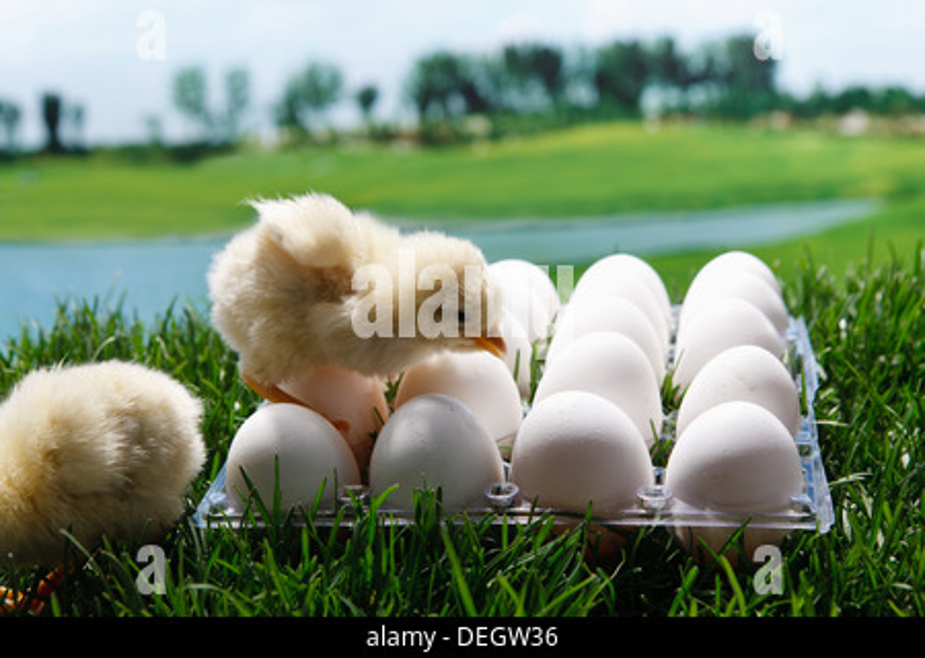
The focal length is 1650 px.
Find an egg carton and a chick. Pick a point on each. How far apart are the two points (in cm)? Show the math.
Egg carton: at (644, 504), depth ≈ 54.0 cm
Chick: at (346, 295), depth ≈ 57.2 cm
Offset across the image ≈ 12.1 cm
Depth offset = 57.2 − 54.0 = 3.2 cm
Straight-line distance = √(offset across the image² + depth offset²) = √(12.1² + 3.2²) = 12.5 cm
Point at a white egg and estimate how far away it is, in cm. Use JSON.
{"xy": [734, 471], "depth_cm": 53.6}
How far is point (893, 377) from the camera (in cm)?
73.0
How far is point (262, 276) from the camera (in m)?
0.578
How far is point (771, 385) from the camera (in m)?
0.588
